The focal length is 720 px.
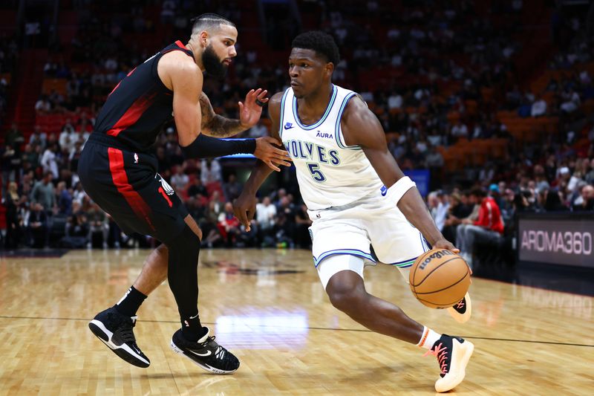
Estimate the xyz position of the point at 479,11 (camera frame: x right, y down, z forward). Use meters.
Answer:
(7.10, -7.26, 28.02)

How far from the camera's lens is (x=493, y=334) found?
221 inches

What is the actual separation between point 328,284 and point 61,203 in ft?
44.2

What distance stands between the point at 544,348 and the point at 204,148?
111 inches

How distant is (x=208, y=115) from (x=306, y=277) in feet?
19.5

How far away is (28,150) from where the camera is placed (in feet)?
59.0

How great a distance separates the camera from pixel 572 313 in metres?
6.82

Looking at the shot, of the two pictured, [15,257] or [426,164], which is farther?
[426,164]

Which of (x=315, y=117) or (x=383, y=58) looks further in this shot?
(x=383, y=58)

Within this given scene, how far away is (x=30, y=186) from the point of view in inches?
651

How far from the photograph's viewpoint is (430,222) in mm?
3727

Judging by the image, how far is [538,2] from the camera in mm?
27344

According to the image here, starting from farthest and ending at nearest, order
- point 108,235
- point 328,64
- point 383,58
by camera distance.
point 383,58 > point 108,235 > point 328,64

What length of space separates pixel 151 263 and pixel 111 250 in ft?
39.0

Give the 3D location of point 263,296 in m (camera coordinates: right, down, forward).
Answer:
(-0.38, 1.11, 8.17)

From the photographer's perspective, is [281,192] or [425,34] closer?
[281,192]

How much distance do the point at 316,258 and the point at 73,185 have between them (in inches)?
555

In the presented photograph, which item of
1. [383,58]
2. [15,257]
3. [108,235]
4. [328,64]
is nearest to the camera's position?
[328,64]

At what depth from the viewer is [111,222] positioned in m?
16.5

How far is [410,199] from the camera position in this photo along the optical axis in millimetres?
3771

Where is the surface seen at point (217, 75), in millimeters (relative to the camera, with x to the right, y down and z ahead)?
(-469, -720, 4227)

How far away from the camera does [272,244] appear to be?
687 inches

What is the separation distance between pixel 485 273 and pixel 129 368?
25.4 feet
